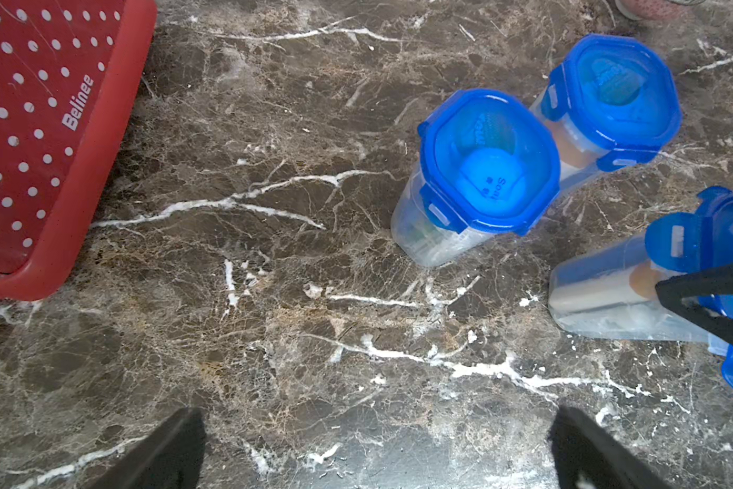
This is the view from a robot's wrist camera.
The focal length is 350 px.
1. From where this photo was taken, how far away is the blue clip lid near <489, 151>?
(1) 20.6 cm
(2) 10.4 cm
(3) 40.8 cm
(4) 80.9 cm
1
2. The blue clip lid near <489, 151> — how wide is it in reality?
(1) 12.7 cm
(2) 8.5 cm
2
